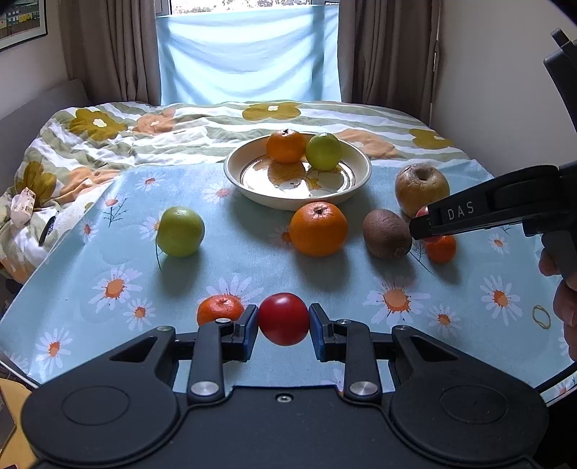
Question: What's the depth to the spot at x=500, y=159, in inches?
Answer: 30 inches.

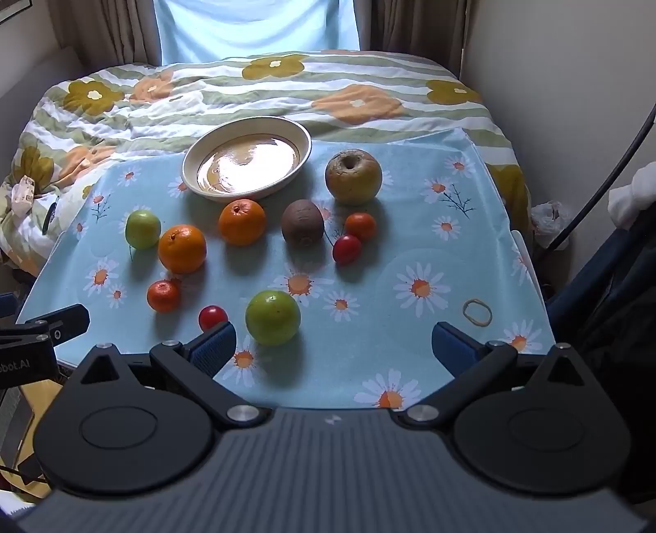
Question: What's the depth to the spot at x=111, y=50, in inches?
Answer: 42 inches.

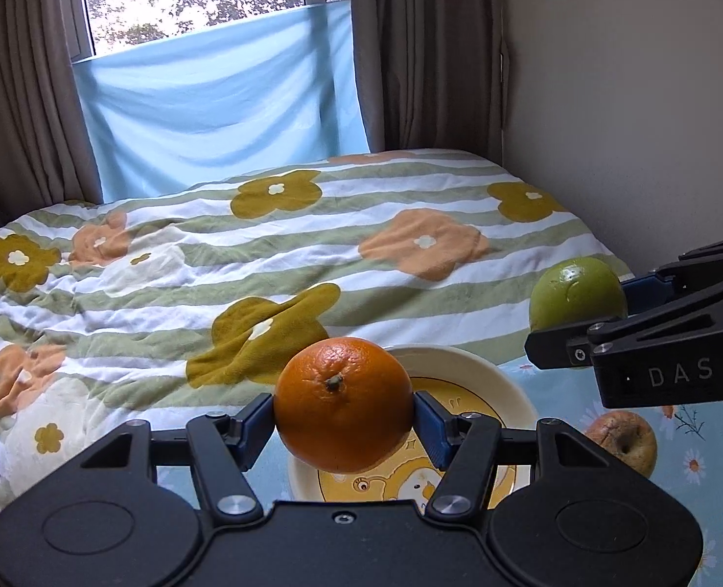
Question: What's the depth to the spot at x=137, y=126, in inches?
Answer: 45 inches.

